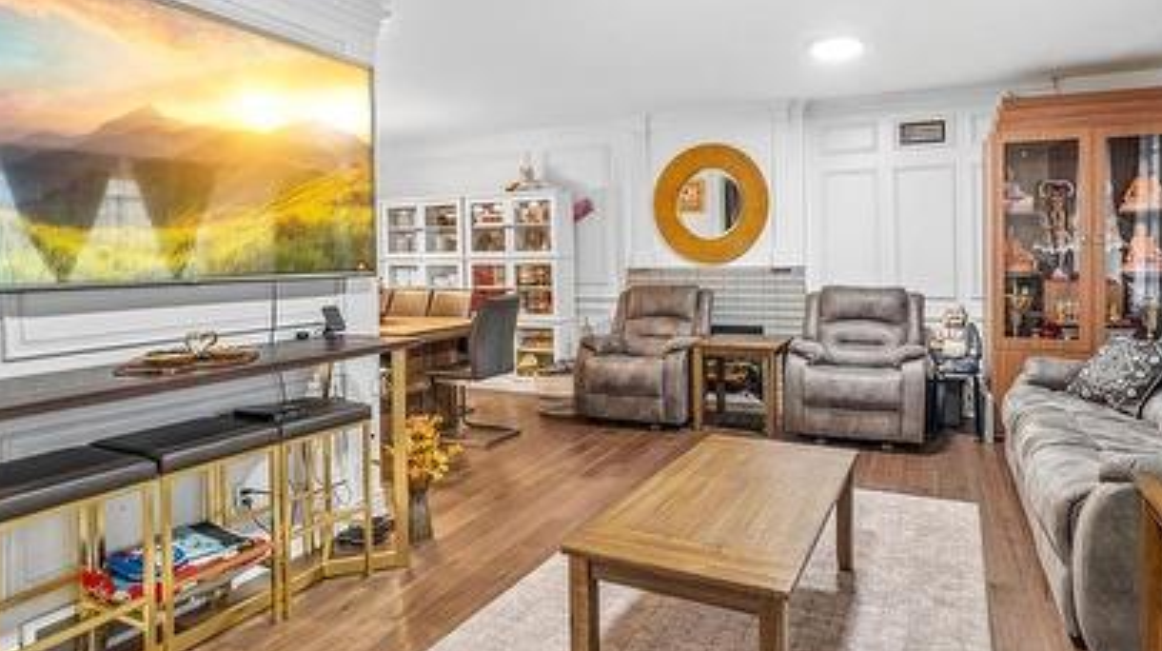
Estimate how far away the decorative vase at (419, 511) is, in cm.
293.5
